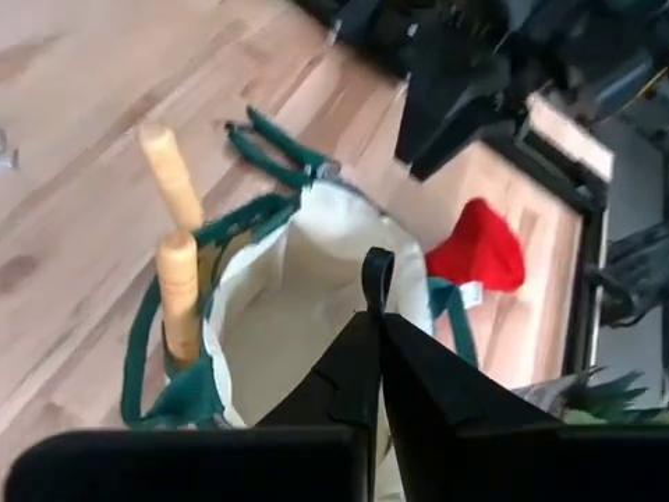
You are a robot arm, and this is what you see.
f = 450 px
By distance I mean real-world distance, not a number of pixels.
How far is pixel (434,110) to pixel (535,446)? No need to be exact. ~0.25 meters
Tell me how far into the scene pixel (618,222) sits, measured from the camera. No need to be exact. ~2.24 meters
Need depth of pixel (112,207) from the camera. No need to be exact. ~0.37 meters
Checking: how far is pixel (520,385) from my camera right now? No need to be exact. ~0.45 meters
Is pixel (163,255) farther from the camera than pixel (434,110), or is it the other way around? pixel (434,110)
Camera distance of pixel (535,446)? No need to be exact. ~0.04 meters
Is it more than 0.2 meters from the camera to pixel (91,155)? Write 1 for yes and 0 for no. 1
